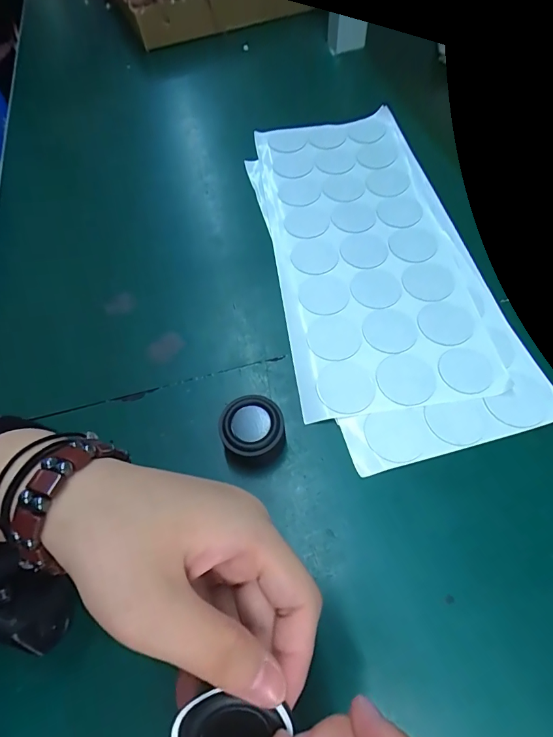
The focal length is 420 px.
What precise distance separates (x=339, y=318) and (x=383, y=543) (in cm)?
15.5

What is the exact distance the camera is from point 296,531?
243mm

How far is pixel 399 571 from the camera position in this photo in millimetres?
230

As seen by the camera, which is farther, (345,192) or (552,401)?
(345,192)

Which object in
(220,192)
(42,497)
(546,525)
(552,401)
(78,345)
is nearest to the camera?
(42,497)

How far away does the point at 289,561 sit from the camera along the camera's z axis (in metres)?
0.15

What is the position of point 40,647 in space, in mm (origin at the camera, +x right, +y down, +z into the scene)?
(-103, 121, 182)

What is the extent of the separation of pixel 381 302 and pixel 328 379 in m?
0.08

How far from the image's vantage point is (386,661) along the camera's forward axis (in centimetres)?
21.2

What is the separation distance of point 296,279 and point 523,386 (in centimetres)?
17.7

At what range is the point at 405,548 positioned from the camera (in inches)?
9.25

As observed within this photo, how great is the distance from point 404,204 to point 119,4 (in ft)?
1.39

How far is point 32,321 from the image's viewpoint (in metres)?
0.43

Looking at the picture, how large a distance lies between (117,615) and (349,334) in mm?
225

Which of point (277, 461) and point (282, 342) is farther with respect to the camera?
point (282, 342)

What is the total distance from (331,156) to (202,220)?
0.14m

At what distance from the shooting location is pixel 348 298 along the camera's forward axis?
12.45 inches

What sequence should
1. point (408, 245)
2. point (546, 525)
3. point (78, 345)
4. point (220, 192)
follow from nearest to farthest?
point (546, 525) < point (408, 245) < point (220, 192) < point (78, 345)

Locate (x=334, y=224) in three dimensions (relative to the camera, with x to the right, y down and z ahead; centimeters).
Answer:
(4.9, -12.2, 35.1)

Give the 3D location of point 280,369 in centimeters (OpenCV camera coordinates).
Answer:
(0.3, 0.0, 29.7)

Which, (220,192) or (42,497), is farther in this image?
(220,192)

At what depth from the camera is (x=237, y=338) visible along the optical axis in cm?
31.2

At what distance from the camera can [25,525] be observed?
14.5 centimetres
